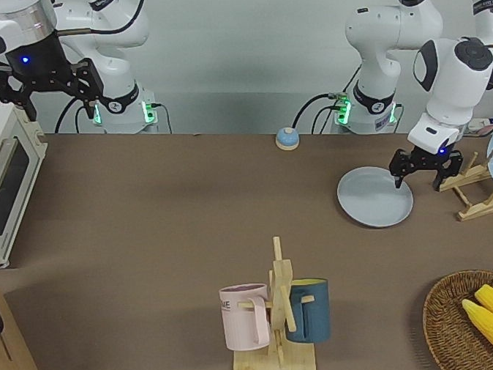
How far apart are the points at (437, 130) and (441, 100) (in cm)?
6.2
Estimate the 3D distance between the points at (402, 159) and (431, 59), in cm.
21.2
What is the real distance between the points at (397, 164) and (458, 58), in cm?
26.3
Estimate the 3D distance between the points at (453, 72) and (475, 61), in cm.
3.7
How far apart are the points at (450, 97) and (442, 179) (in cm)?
25.3
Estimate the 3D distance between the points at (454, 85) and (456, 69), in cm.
2.7
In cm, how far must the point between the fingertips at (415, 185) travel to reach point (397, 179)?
6.1
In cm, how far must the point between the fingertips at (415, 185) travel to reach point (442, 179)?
6.2
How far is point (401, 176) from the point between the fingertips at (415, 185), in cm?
6.6
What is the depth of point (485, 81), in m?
0.81
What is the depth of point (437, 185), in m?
1.05
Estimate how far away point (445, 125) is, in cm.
87.6
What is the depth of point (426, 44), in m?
0.89
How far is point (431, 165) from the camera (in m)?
1.00
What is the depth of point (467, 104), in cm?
83.5
